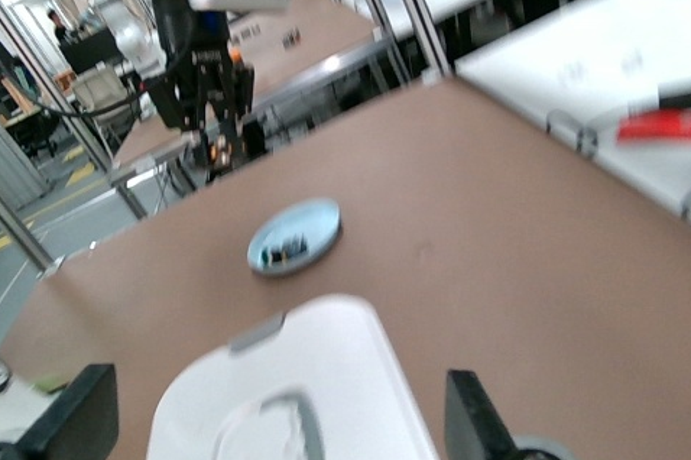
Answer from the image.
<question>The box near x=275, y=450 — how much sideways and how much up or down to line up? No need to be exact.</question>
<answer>Left 23 mm / down 176 mm</answer>
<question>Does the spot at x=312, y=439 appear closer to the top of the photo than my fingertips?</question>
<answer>No</answer>
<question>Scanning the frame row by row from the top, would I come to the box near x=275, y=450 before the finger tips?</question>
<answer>No</answer>
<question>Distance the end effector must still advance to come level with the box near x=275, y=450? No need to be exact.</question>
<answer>240 mm</answer>
